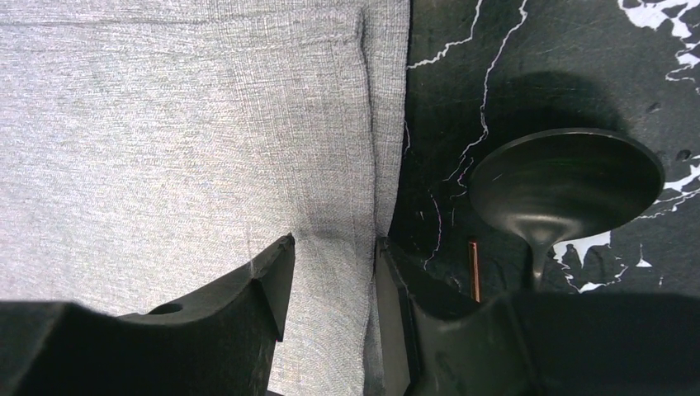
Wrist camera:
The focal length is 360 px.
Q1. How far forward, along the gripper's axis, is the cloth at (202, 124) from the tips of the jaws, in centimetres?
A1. 4.1 cm

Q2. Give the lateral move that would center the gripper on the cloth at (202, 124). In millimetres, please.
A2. 55 mm left

